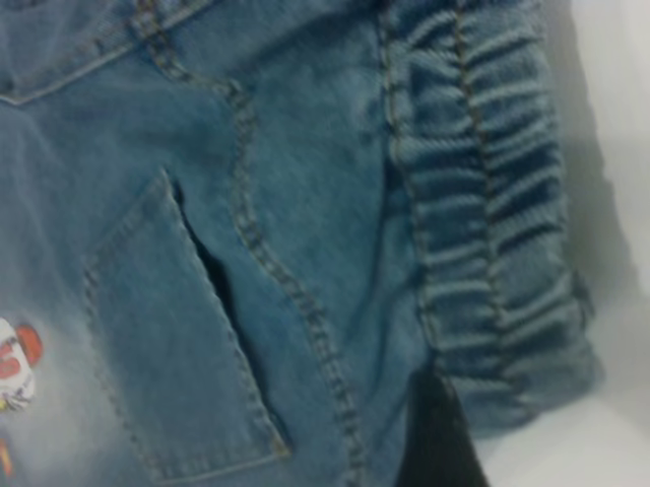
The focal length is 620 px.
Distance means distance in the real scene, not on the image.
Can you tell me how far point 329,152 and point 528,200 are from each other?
5.8 centimetres

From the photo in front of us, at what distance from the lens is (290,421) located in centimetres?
22.0

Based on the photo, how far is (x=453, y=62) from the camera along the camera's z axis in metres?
0.152

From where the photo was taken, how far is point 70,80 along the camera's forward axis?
24.6 cm

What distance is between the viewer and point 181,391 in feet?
0.889

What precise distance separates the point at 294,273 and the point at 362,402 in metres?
0.046

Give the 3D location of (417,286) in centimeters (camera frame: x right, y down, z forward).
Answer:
(2.6, 1.0, 16.7)

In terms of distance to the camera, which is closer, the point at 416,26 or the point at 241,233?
the point at 416,26

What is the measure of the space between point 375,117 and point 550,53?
0.155 feet

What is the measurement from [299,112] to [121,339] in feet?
0.548

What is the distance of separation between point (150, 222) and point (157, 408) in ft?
0.297

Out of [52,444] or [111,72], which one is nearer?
[111,72]

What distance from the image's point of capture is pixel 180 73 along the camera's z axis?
0.662ft

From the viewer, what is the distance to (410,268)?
0.168 metres

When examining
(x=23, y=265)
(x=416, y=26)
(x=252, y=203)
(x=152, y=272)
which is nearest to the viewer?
(x=416, y=26)

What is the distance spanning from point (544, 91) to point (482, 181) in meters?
0.025

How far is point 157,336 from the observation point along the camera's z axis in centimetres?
27.6

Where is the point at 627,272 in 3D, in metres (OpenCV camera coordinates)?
(0.078, 0.006, 0.159)

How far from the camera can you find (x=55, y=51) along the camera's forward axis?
0.245 metres

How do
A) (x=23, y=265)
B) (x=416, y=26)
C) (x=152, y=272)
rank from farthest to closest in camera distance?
1. (x=23, y=265)
2. (x=152, y=272)
3. (x=416, y=26)

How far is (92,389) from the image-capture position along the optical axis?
0.328 m

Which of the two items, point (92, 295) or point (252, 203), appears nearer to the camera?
point (252, 203)

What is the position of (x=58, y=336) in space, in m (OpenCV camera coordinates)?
(-0.143, 0.048, 0.340)
